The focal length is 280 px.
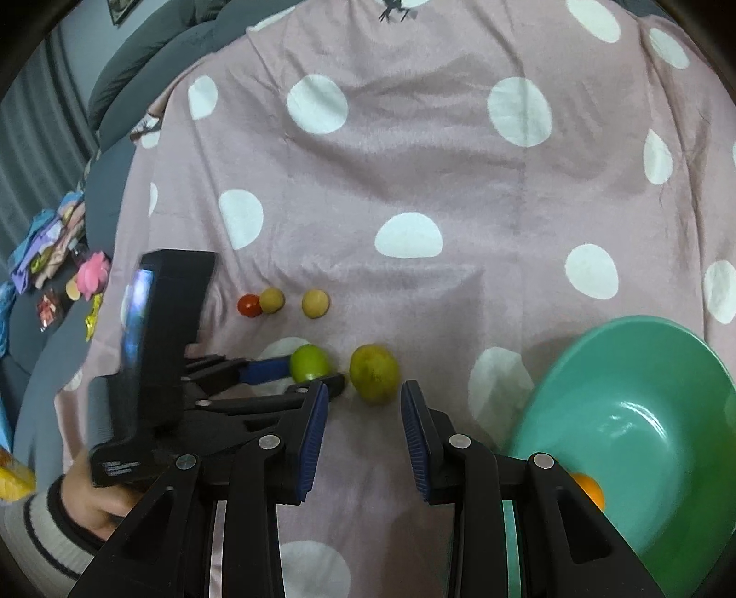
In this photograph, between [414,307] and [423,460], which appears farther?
[414,307]

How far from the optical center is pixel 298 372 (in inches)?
8.28

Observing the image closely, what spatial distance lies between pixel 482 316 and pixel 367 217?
0.551 feet

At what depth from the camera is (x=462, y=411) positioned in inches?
6.28

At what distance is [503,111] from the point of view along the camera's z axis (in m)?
0.190

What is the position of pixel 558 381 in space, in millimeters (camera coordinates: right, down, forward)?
(108, 37, 131)

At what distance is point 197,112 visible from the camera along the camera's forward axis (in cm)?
25.7

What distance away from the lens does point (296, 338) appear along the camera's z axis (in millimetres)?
269

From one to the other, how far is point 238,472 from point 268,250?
0.889 feet

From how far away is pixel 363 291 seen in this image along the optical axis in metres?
0.269

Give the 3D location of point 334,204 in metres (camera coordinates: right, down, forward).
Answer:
(-0.036, -0.123, 0.295)

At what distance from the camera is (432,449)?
77 millimetres

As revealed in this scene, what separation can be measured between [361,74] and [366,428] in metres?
0.312

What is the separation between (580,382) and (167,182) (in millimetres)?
503

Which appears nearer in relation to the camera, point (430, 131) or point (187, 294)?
point (187, 294)

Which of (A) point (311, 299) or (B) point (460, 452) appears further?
(A) point (311, 299)

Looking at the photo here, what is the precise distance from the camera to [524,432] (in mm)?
101

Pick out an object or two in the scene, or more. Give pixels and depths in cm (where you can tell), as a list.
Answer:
- pink bedspread (414, 184): 26.6 cm
- pink toy flower (93, 269)
- grey duvet (138, 55)
